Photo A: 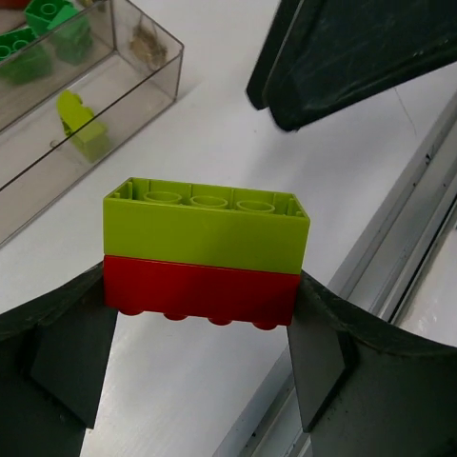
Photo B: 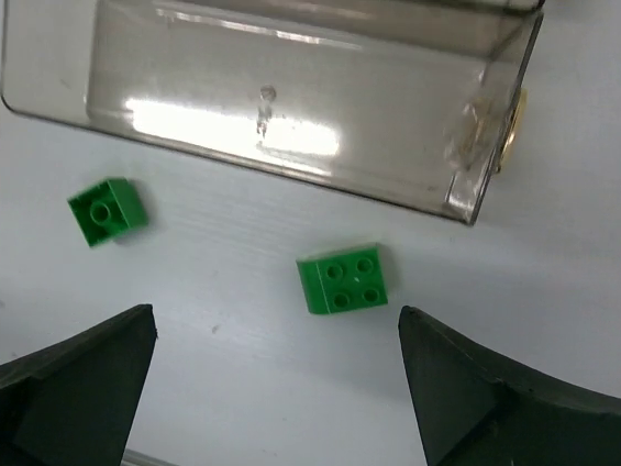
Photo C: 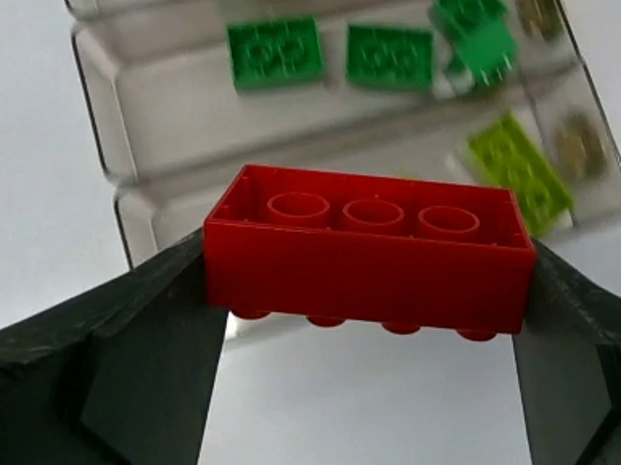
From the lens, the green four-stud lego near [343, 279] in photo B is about 230 millimeters away.
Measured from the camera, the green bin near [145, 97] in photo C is 337 millimeters away.
